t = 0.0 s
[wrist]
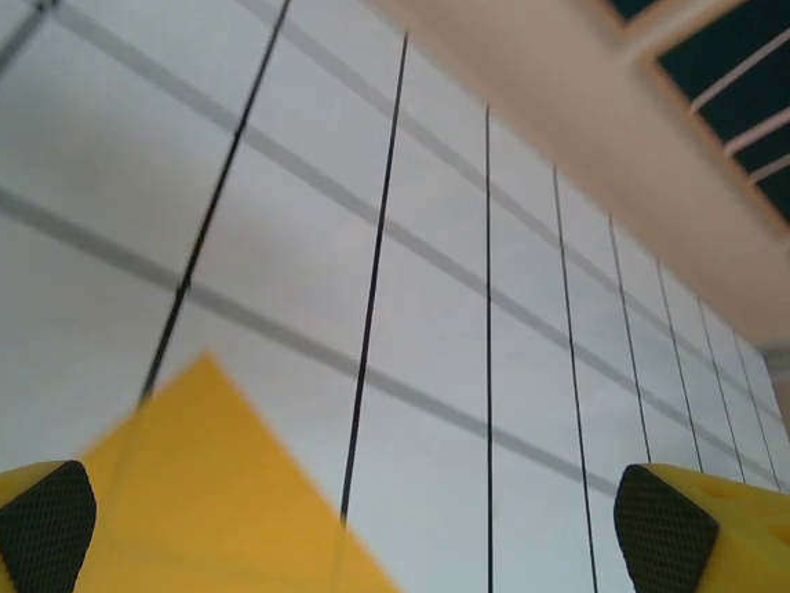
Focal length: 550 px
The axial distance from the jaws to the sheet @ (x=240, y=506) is 0.083 m.
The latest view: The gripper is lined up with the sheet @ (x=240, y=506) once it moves 0.043 m left and 0.098 m down.
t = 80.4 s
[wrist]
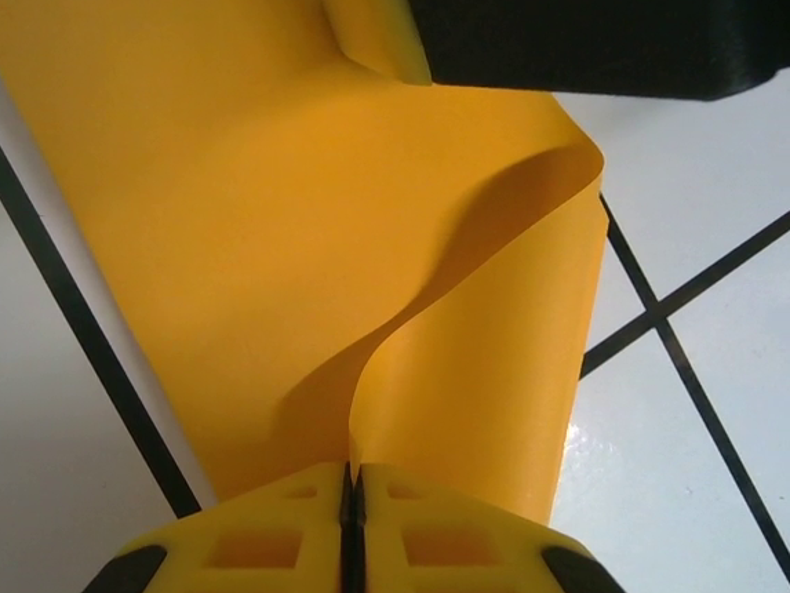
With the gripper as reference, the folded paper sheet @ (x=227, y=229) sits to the left.
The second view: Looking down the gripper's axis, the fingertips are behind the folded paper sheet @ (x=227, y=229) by 0.021 m.
